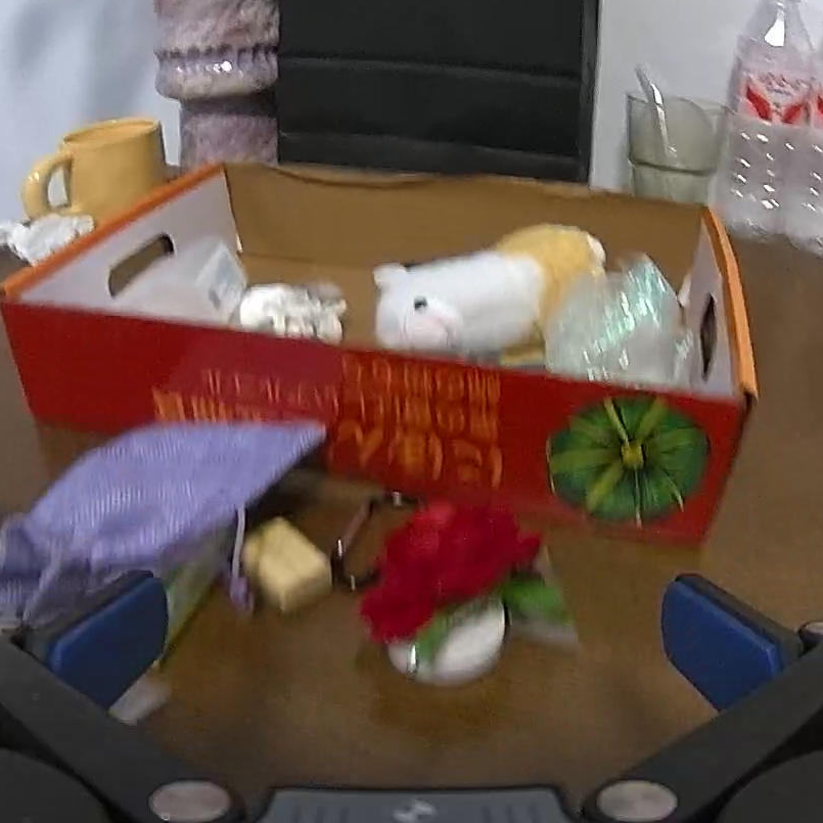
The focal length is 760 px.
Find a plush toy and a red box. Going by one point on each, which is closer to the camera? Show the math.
Plush toy: pixel (492, 301), depth ≈ 36.4 cm
Red box: pixel (599, 453), depth ≈ 27.1 cm
Depths: 27.1 < 36.4
Answer: red box
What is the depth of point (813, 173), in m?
0.549
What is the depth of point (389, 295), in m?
0.382
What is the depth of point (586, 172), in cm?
59.3
